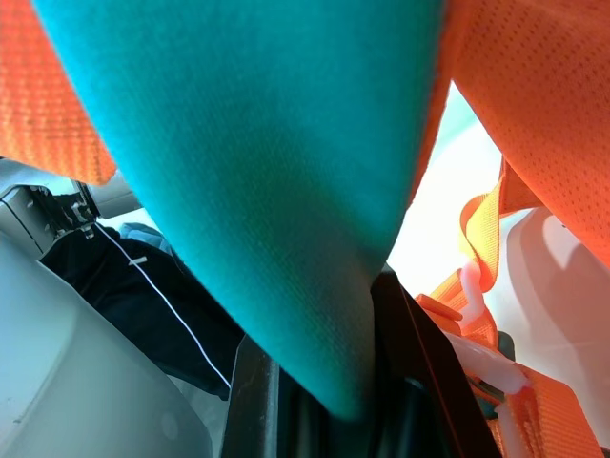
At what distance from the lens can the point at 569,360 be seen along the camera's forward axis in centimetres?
19.7

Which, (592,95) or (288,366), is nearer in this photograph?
(288,366)

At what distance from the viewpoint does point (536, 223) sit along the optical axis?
23.9 centimetres

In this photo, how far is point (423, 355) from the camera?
0.206 feet

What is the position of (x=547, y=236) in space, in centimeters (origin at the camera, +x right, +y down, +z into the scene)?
(15.2, 0.5, 22.9)

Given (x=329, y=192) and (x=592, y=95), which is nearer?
(x=329, y=192)

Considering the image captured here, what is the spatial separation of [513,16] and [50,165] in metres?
0.096

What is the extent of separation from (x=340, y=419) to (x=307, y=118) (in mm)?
47

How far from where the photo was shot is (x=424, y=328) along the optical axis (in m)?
0.068

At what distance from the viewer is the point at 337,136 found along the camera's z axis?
56 millimetres

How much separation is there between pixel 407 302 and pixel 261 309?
0.104 ft

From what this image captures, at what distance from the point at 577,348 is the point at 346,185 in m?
0.207

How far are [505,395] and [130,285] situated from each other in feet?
2.790

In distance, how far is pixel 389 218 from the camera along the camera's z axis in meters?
0.066

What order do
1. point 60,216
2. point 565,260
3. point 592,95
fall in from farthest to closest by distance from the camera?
point 60,216 → point 565,260 → point 592,95

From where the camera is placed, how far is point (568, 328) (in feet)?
0.664

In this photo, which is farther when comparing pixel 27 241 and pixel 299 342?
pixel 27 241

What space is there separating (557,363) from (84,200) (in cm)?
38.3

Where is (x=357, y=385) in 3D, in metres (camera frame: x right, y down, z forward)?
(0.009, 0.025, 0.060)

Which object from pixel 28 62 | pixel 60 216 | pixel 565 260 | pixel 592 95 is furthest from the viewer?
pixel 60 216

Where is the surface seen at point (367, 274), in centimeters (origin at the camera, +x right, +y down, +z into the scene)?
(1.2, 0.8, 6.9)

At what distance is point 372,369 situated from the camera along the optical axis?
0.063 m

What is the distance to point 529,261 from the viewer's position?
0.768 ft
